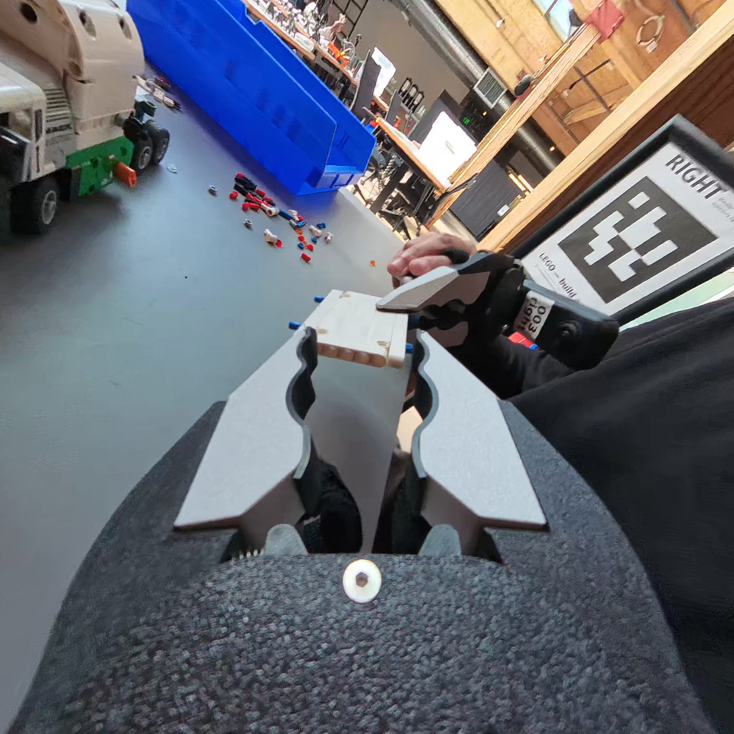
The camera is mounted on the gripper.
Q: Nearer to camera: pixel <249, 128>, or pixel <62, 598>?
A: pixel <62, 598>
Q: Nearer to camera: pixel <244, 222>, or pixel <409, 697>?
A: pixel <409, 697>
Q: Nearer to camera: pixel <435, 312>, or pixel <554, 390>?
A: pixel <435, 312>
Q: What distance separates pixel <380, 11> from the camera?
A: around 498.4cm
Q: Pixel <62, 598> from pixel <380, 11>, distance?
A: around 760.9cm
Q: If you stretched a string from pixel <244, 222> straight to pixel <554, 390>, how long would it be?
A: around 34.6cm
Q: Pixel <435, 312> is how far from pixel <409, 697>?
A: around 23.3cm
